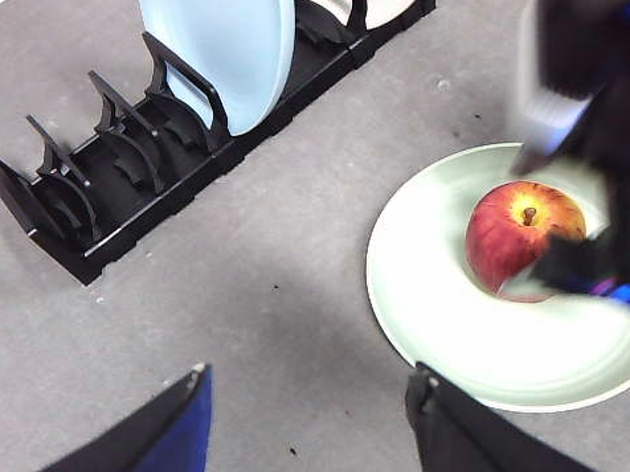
please estimate depth for point column 323, row 324
Options: 841 millimetres | 1637 millimetres | 433 millimetres
Answer:
433 millimetres
What's the straight distance from point column 392, row 103 over to point column 323, row 324?
Options: 98 millimetres | 456 millimetres | 212 millimetres
Answer:
212 millimetres
What's the distance to the blue plate at column 215, row 29 from the camera position?
Options: 235 millimetres | 514 millimetres | 108 millimetres
Answer:
514 millimetres
Can you tell how far point column 54, row 364 is from the camera?
Options: 186 millimetres | 456 millimetres | 291 millimetres | 714 millimetres
Answer:
456 millimetres
Out of point column 48, row 66 and point column 416, row 374, which is closer in?
Options: point column 48, row 66 | point column 416, row 374
Answer:
point column 416, row 374
Point column 80, row 332: more than 800 millimetres from the lens or not?
Options: No | Yes
Answer:
No
